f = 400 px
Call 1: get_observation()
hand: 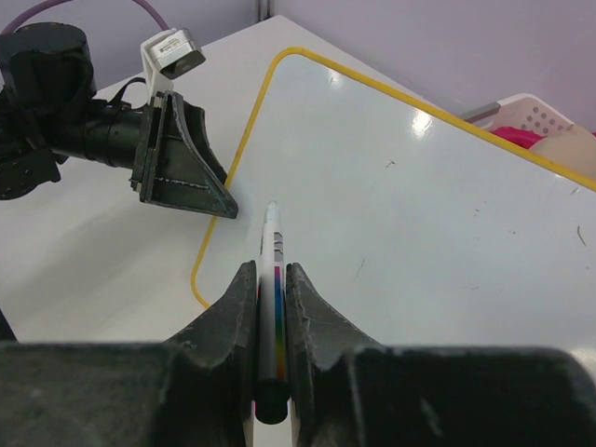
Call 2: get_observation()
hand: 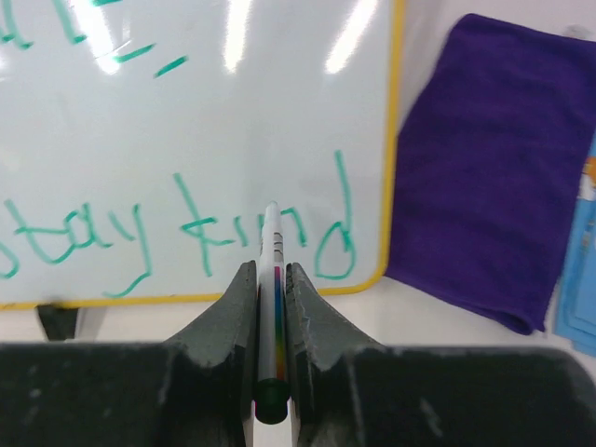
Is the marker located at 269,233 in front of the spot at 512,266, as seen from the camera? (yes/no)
Yes
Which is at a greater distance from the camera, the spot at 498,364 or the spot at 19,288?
The spot at 19,288
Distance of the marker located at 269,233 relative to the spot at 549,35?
15.3 inches
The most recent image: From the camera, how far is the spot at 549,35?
15.6 inches
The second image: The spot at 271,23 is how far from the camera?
8.5 inches
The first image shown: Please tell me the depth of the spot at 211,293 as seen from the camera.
16.7 inches
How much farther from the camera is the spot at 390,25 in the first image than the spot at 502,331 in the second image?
16.1 inches
